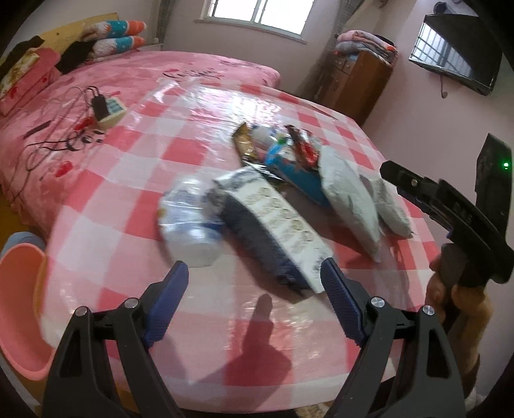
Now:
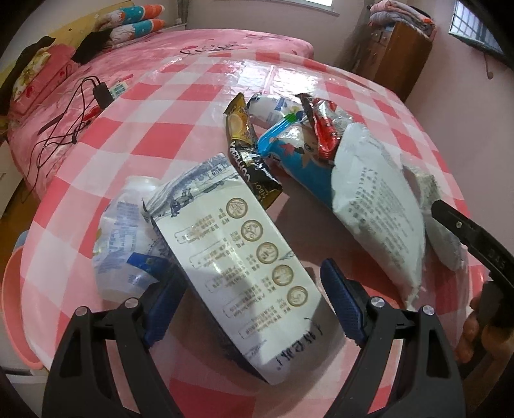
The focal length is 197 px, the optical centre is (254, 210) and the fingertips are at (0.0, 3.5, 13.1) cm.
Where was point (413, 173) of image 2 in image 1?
[367, 179]
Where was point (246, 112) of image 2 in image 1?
[250, 136]
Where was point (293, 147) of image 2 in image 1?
[288, 160]
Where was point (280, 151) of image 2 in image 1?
[280, 163]
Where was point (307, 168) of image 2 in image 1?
[299, 173]
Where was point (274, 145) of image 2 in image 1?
[276, 159]
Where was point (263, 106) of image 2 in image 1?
[261, 133]
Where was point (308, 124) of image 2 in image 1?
[294, 146]
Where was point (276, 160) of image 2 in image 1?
[274, 169]
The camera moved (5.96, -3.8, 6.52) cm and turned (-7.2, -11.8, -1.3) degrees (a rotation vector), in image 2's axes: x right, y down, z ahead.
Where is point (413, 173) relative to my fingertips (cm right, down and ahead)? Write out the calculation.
Same point in image 1: (367, 179)
Lens distortion: too large to triangulate
Estimated depth ≈ 15.0 cm
Right of the camera ≈ 16.3 cm
Down from the camera ≈ -3.7 cm
From the fingertips = (right, down, depth) - fingertips = (16.3, -3.7, 15.0) - (0.0, 3.5, 13.1) = (16.3, -7.2, 1.9) cm
If I closed now, would that point be between the fingertips? no
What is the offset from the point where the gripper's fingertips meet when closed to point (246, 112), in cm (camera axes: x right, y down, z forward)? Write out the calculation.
Same point in image 1: (250, 136)
Lens distortion: small
With the camera's turn undone = (250, 136) rotated by (7.2, 11.8, 1.3) degrees = (294, 105)
Parallax in x = 294 - 246 = 48 px
Pixels from centre = 294 - 254 = 40 px
Depth = (focal length · move right - pixels from centre · move ahead) / parallax = (197 · 5.96 - 40 · 6.52) / 48 = (1174.12 - 260.8) / 48 = 913.32 / 48 = 19.0 cm
Right of the camera ≈ -0.8 cm
Down from the camera ≈ -10.4 cm
From the fingertips = (right, down, depth) - fingertips = (-0.8, -10.4, 19.0) - (0.0, 3.5, 13.1) = (-0.8, -13.9, 5.9) cm
If I closed now, would that point be between the fingertips? no
